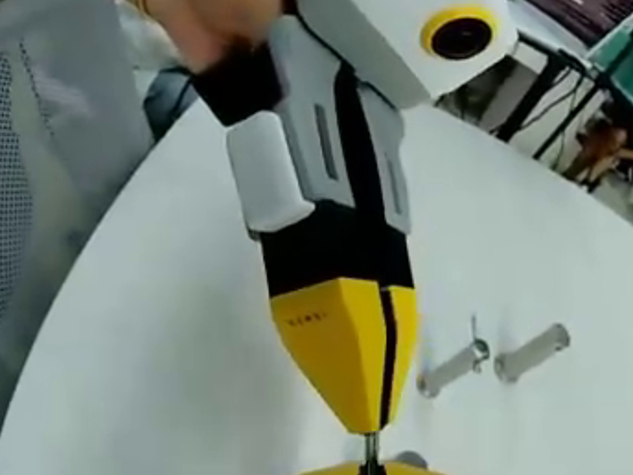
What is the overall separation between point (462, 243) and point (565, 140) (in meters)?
2.042

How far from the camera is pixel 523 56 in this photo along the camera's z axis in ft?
5.457

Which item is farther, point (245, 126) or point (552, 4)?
point (552, 4)

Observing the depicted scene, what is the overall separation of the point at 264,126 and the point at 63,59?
225 mm

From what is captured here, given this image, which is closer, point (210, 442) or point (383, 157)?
point (383, 157)

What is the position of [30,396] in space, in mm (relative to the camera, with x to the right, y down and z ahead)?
(-169, 83, 166)

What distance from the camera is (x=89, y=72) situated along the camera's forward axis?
242 millimetres

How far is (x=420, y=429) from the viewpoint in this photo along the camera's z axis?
22.4 centimetres

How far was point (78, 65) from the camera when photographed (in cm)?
22.9

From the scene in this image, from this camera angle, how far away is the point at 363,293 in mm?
106

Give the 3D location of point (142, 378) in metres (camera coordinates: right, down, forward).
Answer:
(-0.102, 0.077, 0.198)

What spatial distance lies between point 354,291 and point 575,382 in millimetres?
317

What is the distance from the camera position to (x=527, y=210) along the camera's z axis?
1.440 ft

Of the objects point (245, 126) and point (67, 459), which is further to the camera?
point (67, 459)

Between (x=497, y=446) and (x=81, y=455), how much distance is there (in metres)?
0.272

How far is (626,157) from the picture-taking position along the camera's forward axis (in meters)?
1.622

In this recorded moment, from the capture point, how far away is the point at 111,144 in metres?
0.284
